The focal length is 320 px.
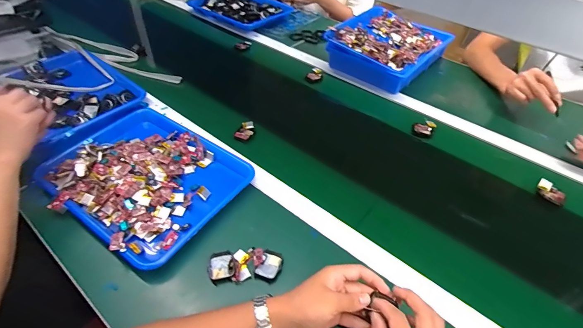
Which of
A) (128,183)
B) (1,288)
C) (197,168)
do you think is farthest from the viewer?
(197,168)

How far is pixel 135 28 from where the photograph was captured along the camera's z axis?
1.35 metres

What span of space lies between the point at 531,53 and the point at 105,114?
3.655 feet

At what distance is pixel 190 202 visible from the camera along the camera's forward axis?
565mm

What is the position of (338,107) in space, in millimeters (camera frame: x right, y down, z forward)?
(178, -215, 1216)

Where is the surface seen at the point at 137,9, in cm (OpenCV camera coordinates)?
(-62.2, -62.8, 130.9)

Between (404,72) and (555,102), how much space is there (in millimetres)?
326

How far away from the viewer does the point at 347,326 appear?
42.7cm

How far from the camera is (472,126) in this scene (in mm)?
777

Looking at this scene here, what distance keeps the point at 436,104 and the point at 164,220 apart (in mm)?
685

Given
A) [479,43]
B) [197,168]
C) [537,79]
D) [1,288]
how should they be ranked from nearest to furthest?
[1,288] → [197,168] → [537,79] → [479,43]

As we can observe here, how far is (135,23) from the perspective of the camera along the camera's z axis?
133.5 centimetres

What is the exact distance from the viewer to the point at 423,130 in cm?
71.7

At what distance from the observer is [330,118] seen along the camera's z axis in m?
1.24

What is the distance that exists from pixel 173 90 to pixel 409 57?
60.8 centimetres

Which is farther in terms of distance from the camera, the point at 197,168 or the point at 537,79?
the point at 537,79

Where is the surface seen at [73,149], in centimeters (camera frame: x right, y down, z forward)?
(-40.7, -2.8, 61.6)

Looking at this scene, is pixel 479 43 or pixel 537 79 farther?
pixel 479 43

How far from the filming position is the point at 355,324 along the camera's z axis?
0.42 metres

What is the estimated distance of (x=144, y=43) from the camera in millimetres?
1390

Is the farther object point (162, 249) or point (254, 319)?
point (162, 249)

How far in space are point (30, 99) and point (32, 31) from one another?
43.3 centimetres

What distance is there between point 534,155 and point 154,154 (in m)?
0.80
